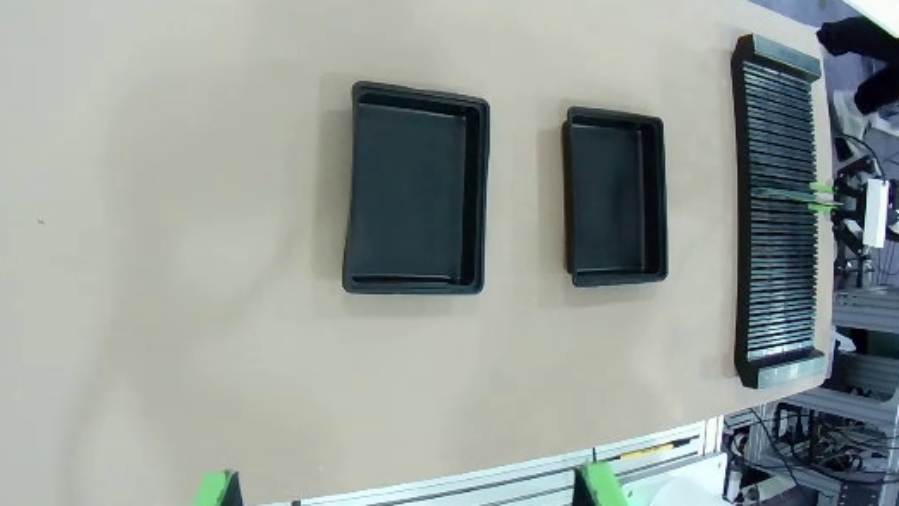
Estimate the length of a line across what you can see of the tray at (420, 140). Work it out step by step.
Physical span ≈ 12.9 cm
Opposite edges: (351, 187), (485, 193)
Apparent span = sqrt((485 - 351)^2 + (193 - 187)^2) = 134 px
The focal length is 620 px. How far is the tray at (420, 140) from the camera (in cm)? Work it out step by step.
Depth = focal length * physical span / apparent span = 620 * 12.9 / 134 = 59.7 cm
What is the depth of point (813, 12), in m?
2.16
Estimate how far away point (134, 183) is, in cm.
49.9
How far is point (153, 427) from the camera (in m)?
0.52
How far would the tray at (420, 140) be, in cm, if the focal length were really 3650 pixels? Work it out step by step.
Depth = focal length * physical span / apparent span = 3650 * 12.9 / 134 = 351.4 cm
